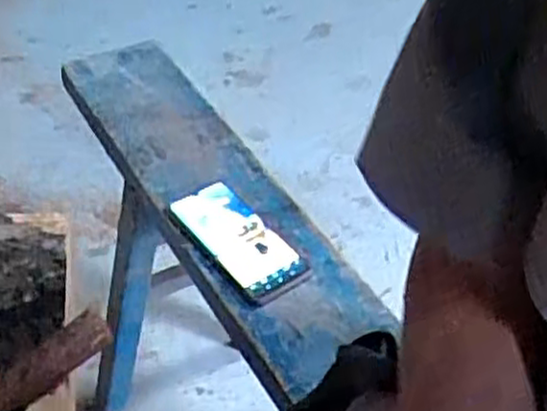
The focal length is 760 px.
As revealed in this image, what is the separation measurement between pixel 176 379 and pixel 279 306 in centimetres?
52.2

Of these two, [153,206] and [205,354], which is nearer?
[153,206]

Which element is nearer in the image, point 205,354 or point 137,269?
point 137,269

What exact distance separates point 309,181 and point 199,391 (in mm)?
496

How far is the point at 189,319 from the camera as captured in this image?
4.118 ft

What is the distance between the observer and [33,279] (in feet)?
1.506

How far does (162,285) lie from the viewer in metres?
1.048

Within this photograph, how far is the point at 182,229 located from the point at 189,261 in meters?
0.040

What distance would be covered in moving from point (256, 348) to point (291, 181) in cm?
81.5

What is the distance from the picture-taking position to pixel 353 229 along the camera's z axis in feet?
4.768

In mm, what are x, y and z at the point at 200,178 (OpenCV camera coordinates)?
(-83, -31, 851)

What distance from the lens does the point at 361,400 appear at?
0.498m

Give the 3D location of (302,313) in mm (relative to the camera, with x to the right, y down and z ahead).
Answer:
(28, 105, 734)

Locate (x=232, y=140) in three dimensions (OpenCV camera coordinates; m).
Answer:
(-0.048, -0.075, 0.889)

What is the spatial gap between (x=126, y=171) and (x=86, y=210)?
1.977ft

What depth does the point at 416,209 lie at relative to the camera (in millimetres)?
376

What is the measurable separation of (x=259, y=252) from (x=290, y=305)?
67 millimetres

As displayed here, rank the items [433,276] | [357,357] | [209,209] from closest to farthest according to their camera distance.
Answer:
[433,276] < [357,357] < [209,209]

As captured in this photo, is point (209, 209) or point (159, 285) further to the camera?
point (159, 285)

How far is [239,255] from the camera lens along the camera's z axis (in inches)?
30.01

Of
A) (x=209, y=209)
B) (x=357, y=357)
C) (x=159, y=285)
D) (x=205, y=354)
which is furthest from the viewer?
(x=205, y=354)

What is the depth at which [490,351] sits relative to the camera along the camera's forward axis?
318 mm

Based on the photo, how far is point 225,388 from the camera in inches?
46.71
